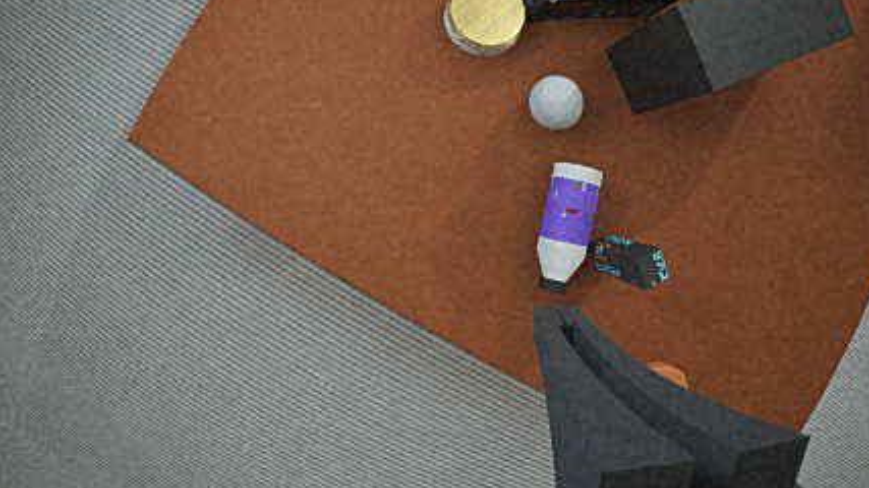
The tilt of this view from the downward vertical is 7°.
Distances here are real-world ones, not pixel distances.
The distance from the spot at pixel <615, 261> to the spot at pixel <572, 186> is 9 centimetres.
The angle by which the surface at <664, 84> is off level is 90°.
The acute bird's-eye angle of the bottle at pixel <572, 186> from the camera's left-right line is 78°.
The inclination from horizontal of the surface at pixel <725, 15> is 0°.
